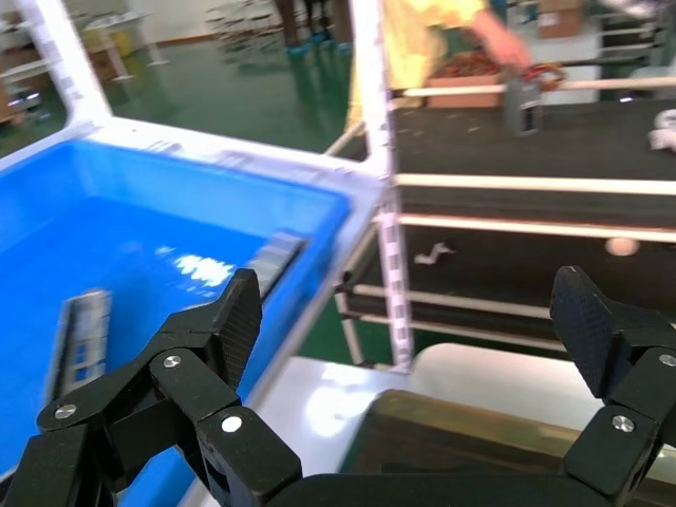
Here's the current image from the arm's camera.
Q1. Where along the depth axis is the point at (169,141), counting from the camera?
A1. About 28.0 inches from the camera.

Q2. Where along the depth axis is the point at (486,226), counting from the camera?
A2. About 43.4 inches from the camera.

Q3. Where along the depth axis is the point at (550,209), counting from the camera?
A3. About 40.7 inches from the camera.

Q4. Where along the depth axis is the point at (118,106), counting from the camera?
A4. About 180.4 inches from the camera.

